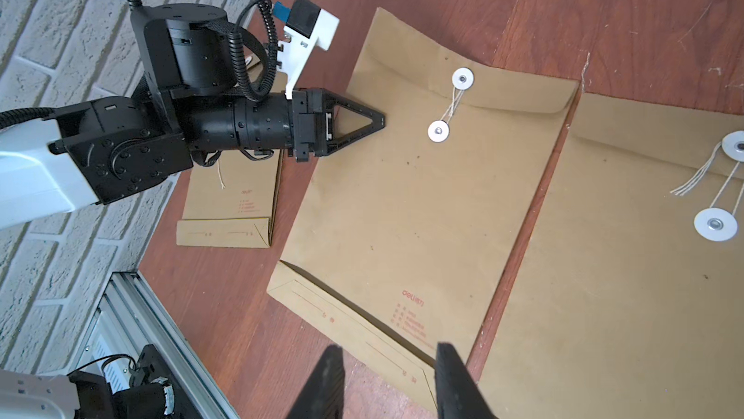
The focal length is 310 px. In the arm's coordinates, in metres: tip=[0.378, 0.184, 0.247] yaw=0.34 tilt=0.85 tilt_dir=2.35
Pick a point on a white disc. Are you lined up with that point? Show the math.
White disc: pixel (715, 222)
Where the gripper would land if it went straight down: (501, 311)
Error right in the picture ≈ 0.163 m
Error up in the picture ≈ 0.066 m
Picture right, in the arm's axes = (cos(yaw), sin(yaw)) = (cos(0.34), sin(0.34)) = (0.943, 0.333)
Picture up, in the arm's axes = (-sin(yaw), cos(yaw)) = (-0.333, 0.943)
Move = error right * picture right + error up * picture up = 0.163 * (0.943, 0.333) + 0.066 * (-0.333, 0.943) = (0.132, 0.117) m
New position = tip + move = (0.378, 0.184) + (0.132, 0.117) = (0.510, 0.301) m
Distance to move = sqrt(0.132^2 + 0.117^2) = 0.176 m
Lined up (within 0.02 m)? 0.176 >= 0.02, so no
